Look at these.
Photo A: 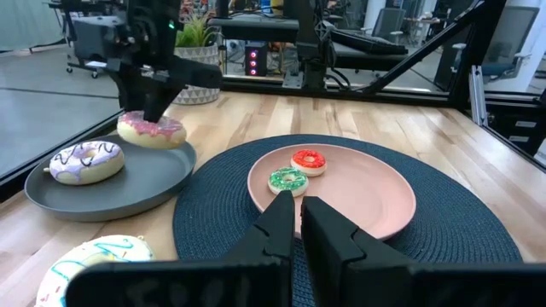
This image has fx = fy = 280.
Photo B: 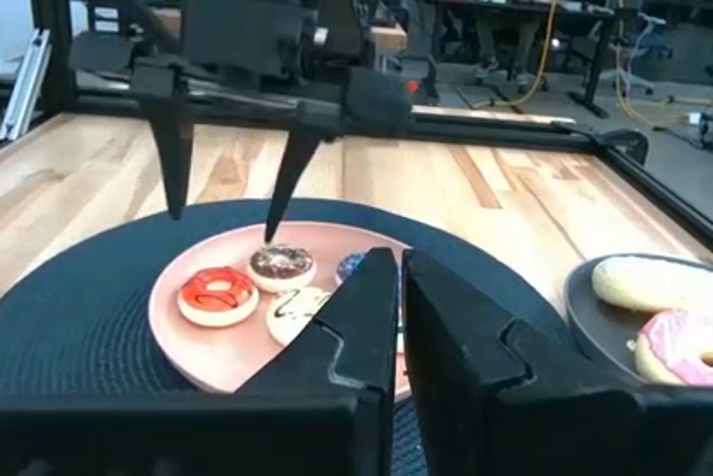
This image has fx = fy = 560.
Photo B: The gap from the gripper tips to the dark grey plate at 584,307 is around 33.6 centimetres.
